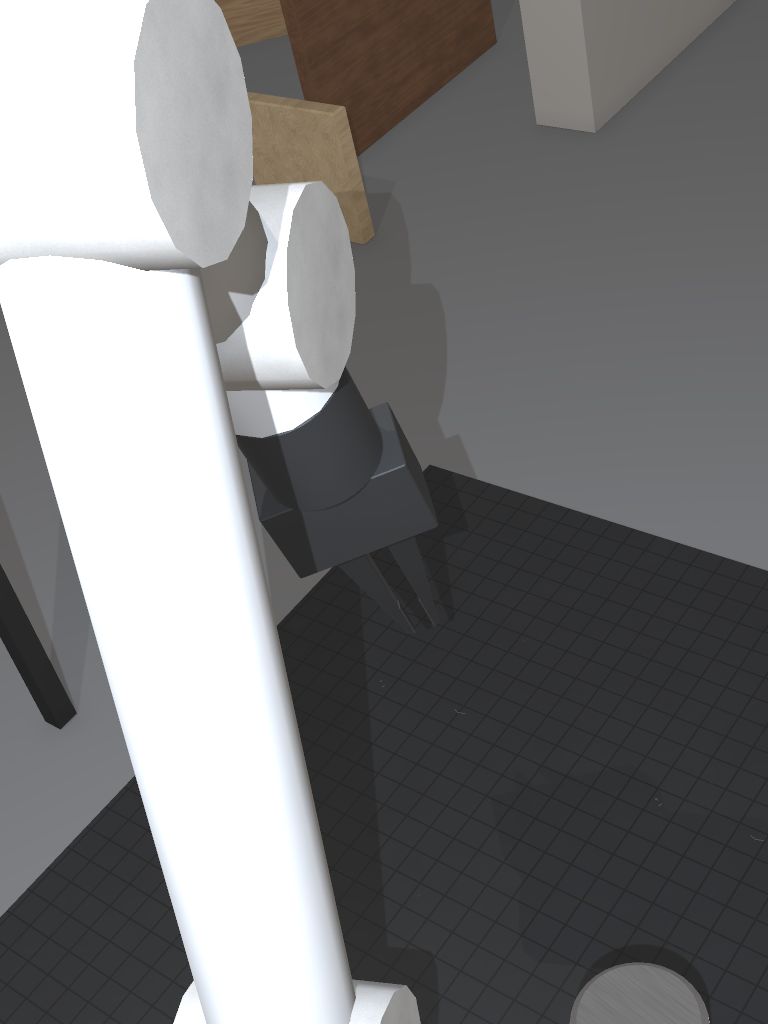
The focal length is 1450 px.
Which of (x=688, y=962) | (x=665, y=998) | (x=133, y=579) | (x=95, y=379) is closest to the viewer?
(x=95, y=379)

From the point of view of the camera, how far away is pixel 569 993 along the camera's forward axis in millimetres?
914

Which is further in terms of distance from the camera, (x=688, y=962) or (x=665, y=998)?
(x=688, y=962)

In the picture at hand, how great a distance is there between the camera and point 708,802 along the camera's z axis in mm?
1000

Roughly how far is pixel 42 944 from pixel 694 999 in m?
0.476

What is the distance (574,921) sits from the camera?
952 millimetres

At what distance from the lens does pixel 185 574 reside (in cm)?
55.5

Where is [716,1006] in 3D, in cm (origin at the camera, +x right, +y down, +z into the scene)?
(20.3, 30.2, 88.9)

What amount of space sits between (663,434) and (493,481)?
0.285 metres

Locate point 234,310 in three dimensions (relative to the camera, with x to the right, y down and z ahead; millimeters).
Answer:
(-65, -88, 631)

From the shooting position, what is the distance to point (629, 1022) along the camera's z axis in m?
0.775

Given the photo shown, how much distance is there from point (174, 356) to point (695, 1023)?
47.3cm

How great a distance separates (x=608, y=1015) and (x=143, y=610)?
15.15 inches

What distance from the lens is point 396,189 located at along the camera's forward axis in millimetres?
3134

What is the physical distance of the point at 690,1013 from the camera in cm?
77.2

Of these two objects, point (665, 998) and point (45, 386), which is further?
point (665, 998)

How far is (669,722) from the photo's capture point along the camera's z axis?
105.9 centimetres

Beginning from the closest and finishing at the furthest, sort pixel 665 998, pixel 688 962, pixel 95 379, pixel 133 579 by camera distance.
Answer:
1. pixel 95 379
2. pixel 133 579
3. pixel 665 998
4. pixel 688 962

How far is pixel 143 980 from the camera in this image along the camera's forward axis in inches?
38.73

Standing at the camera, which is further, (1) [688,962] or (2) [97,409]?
(1) [688,962]

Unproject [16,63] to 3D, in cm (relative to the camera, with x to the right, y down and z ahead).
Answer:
(-11.7, -14.2, 46.1)

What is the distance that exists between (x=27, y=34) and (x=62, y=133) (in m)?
0.037
